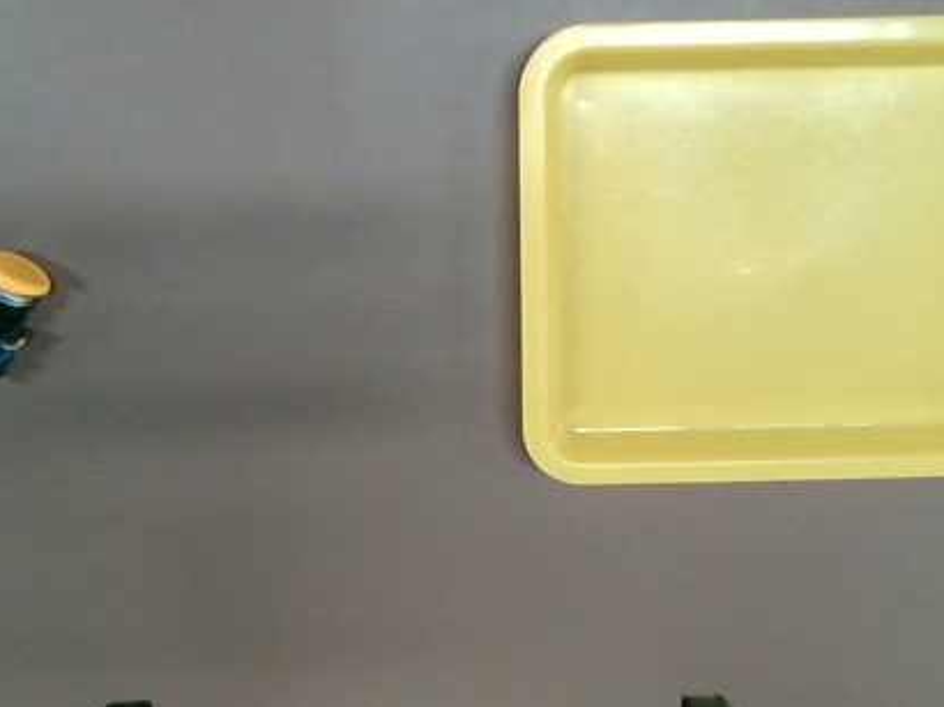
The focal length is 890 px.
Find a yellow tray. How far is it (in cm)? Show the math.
Location: (813, 238)
Opposite edges: (824, 21), (835, 475)
Span in pixels = √((835 − 824)² + (475 − 21)²) = 454 px
Real span ≈ 26.2 cm
Depth = focal length × real span / span in pixels = 890 × 26.2 / 454 = 51.4 cm
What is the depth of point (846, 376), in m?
0.553
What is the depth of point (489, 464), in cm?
57.1
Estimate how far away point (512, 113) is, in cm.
50.5
